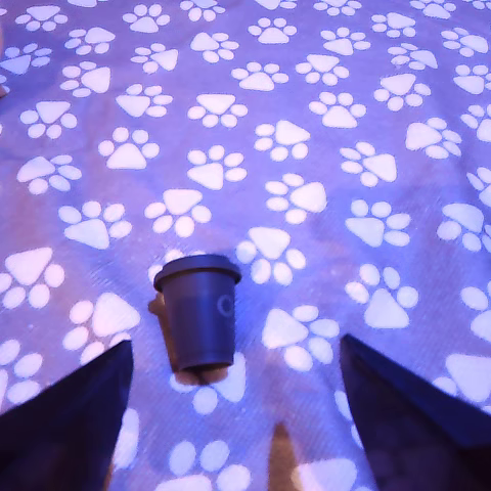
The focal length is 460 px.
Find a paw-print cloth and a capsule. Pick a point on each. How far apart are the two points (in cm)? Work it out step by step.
Paw-print cloth: at (398, 154), depth ~ 25.5 cm
Capsule: at (197, 312), depth ~ 17.4 cm
Gap in the image plane ~ 13.1 cm
Depth gap = 25.5 - 17.4 = 8.1 cm
Total distance = sqrt(gap in the image plane**2 + depth gap**2) = sqrt(13.1**2 + 8.1**2) = 15.4 cm
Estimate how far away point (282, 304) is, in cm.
20.3
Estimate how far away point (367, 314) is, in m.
0.200
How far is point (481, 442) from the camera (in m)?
0.074
